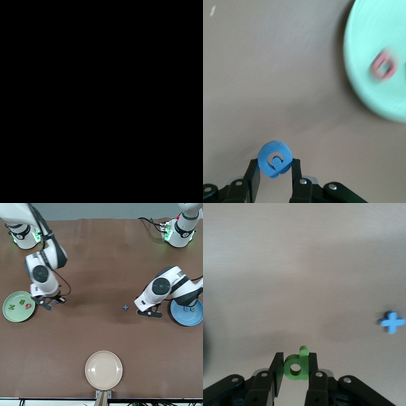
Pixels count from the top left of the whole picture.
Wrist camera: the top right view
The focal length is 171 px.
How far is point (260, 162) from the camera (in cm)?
15.0
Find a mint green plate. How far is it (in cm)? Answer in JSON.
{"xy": [364, 88], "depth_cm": 21.3}
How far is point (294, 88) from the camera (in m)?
0.225
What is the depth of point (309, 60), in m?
0.220
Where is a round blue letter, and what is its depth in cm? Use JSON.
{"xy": [275, 159], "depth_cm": 14.9}
